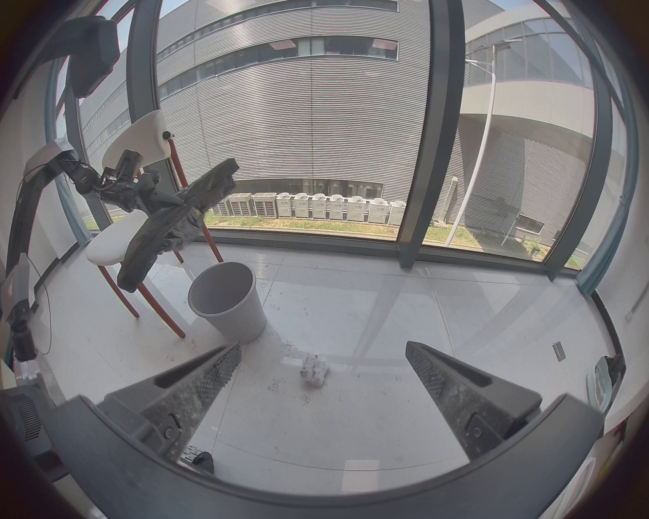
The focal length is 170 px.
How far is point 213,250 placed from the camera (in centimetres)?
80.6

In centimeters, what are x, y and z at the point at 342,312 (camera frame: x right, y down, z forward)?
(7.8, 21.6, 71.1)

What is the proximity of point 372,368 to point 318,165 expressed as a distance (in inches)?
35.10

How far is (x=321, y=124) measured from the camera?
671 millimetres

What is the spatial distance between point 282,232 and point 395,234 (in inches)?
26.40

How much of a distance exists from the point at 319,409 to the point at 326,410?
2.1 centimetres

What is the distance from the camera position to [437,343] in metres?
0.587

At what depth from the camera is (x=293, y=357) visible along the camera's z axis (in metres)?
0.567

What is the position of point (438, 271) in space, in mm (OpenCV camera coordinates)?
(656, 65, 891)

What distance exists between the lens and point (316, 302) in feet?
2.463

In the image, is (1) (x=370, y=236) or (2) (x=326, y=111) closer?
(2) (x=326, y=111)

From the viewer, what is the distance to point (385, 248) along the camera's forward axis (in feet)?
3.124

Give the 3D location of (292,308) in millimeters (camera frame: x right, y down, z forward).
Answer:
(-128, 203, 722)

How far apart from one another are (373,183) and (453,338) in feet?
2.612

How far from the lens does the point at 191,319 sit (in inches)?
25.59

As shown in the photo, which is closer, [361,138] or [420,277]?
[361,138]

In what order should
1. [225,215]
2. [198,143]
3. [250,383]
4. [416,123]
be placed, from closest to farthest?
[250,383] → [416,123] → [198,143] → [225,215]

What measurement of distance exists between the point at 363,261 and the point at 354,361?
1.752 feet

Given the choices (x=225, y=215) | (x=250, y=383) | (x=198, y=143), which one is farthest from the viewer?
(x=225, y=215)

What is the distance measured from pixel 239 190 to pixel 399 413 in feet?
4.075

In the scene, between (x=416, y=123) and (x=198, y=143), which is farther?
(x=198, y=143)

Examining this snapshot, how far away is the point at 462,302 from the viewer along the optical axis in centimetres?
72.6

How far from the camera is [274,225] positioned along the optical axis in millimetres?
1038
